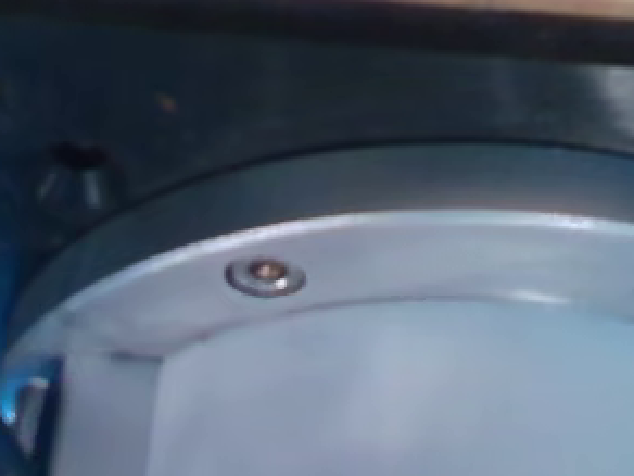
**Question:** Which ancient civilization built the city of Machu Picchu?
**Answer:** The Inca civilization built Machu Picchu.

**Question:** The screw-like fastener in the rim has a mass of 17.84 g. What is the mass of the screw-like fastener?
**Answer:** The screw-like fastener has a mass of 17.84 g.

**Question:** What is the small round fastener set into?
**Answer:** The curved grey rim

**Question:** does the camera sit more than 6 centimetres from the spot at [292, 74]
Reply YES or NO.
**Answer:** YES.

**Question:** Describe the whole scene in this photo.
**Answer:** This is a blurry close-up of a pale grey, curved part with a raised rim and a small round fastener set into it. Behind it is a dark surface, with a brownish strip along the top of the view. A bit of bright blue shows at the lower left.

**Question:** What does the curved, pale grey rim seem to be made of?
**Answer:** It seems to be made of metal, though it could be smooth painted plastic.

